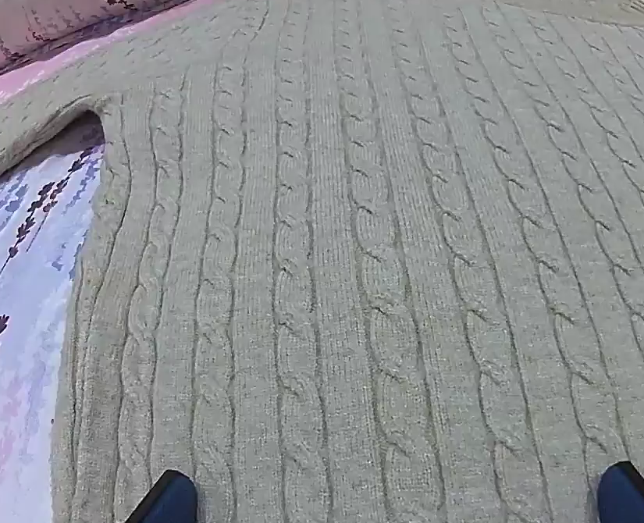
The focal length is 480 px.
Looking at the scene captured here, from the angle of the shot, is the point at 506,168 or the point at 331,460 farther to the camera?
the point at 506,168

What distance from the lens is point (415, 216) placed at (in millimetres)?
151

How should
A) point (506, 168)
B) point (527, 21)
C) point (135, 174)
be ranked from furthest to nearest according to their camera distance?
1. point (527, 21)
2. point (135, 174)
3. point (506, 168)

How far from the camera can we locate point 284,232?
0.154 metres

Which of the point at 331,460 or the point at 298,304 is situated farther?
the point at 298,304

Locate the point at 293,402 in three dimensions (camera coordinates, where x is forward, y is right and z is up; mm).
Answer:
(118, -8, -35)

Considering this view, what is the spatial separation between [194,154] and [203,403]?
0.344 feet

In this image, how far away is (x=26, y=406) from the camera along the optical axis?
5.40 inches

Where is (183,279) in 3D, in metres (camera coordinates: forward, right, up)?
(0.148, -0.044, -0.005)

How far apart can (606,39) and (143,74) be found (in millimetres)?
271

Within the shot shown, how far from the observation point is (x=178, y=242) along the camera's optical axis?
0.522 ft

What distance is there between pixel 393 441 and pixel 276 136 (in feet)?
0.415

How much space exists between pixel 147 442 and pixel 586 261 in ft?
0.456

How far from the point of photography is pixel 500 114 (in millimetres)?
184

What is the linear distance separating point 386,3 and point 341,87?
110 millimetres

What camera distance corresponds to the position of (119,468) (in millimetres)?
112

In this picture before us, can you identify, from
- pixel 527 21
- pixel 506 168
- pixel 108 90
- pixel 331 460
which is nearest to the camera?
pixel 331 460

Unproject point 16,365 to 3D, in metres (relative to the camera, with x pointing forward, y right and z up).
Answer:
(0.148, -0.114, -0.032)

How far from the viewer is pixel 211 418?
0.389ft

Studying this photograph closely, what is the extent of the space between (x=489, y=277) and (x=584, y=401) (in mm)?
45

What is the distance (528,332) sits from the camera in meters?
0.121

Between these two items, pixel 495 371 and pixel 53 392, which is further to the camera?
pixel 53 392

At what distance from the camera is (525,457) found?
10.0 cm
